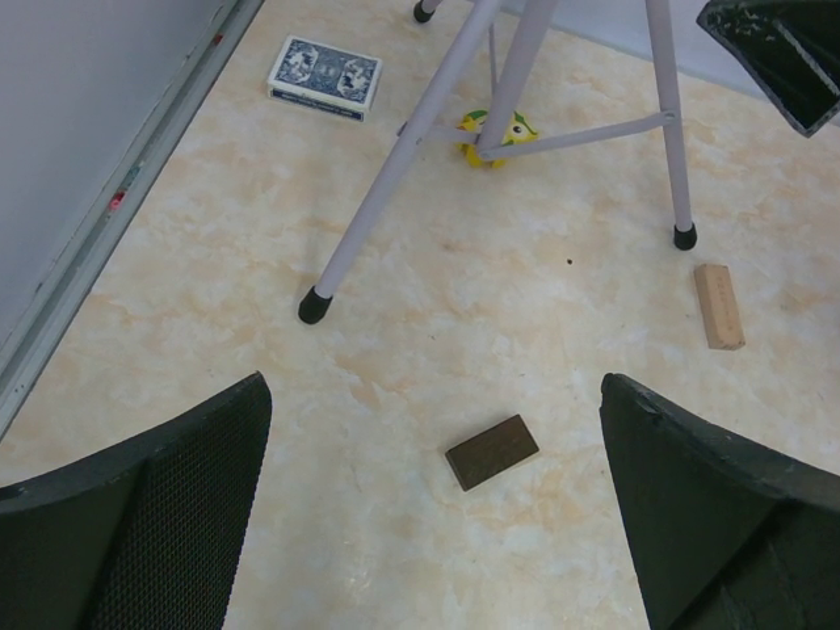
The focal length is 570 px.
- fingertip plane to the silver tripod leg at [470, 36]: 23.5 centimetres
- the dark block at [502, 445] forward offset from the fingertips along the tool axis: 10.6 centimetres
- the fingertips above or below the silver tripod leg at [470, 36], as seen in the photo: below
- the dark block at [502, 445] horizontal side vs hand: right
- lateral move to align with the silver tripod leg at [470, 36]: right by 1.9 centimetres
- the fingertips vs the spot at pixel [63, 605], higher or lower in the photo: higher
